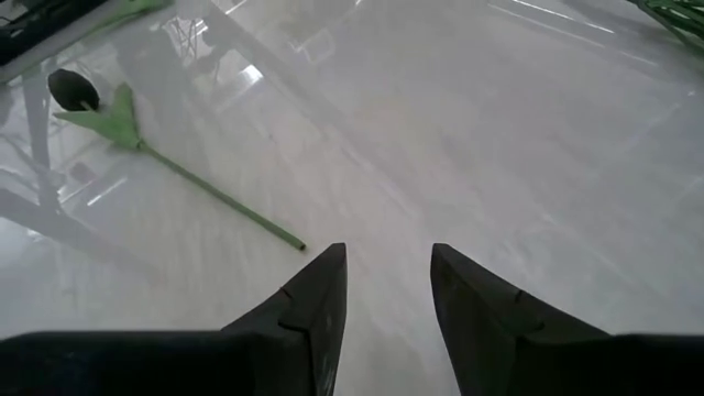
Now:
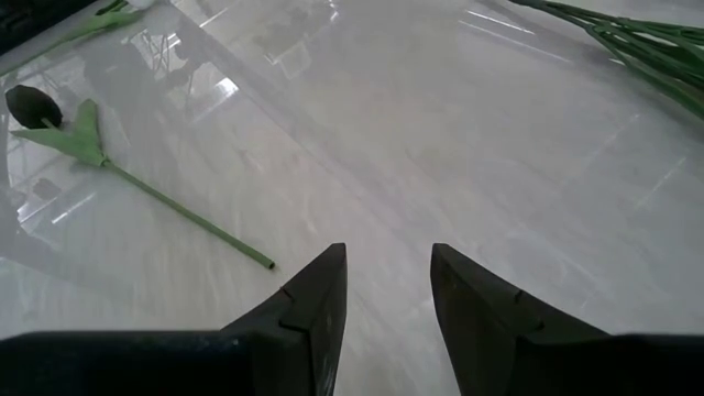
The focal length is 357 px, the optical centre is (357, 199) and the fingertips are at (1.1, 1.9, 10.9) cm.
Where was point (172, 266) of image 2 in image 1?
[204, 246]
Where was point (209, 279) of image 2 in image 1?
[240, 258]
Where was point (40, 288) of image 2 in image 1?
[78, 266]
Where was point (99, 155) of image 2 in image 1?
[134, 137]
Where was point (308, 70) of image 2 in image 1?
[332, 56]
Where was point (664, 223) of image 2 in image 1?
out of view
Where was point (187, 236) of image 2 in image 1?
[219, 217]
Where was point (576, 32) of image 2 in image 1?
[627, 9]
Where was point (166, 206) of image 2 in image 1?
[199, 187]
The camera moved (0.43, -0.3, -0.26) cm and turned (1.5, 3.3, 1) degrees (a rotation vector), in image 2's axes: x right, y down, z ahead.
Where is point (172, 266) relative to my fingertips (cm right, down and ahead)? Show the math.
Same point in image 1: (204, 246)
Lens distortion: small
With the camera's turn undone = (204, 246) rotated by (-1.5, -3.3, -1) degrees = (179, 260)
Disparity in x = 179 - 172 = 7 px, too small to triangulate
Depth ≈ 19.8 cm
Right of the camera = (x - centre x) · depth / focal length = (172 - 357) · 19.8 / 357 = -10.3 cm
Down from the camera = (y - centre y) · depth / focal length = (266 - 199) · 19.8 / 357 = 3.7 cm
From the fingertips = (right, down, depth) - fingertips = (-10.3, 3.7, 19.8) - (1.1, 1.9, 10.9) = (-11.4, 1.8, 8.9) cm
Is that point where the fingertips would close? no
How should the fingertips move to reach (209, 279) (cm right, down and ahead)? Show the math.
Same point in image 1: (240, 258)
Lens distortion: small
With the camera's turn undone = (240, 258) rotated by (-1.5, -3.3, -1) degrees = (217, 271)
Disparity in x = 217 - 209 = 8 px, too small to triangulate
Depth ≈ 18.6 cm
Right of the camera = (x - centre x) · depth / focal length = (209 - 357) · 18.6 / 357 = -7.7 cm
Down from the camera = (y - centre y) · depth / focal length = (279 - 199) · 18.6 / 357 = 4.2 cm
From the fingertips = (right, down, depth) - fingertips = (-7.7, 4.2, 18.6) - (1.1, 1.9, 10.9) = (-8.8, 2.3, 7.7) cm
Is that point where the fingertips would close? no
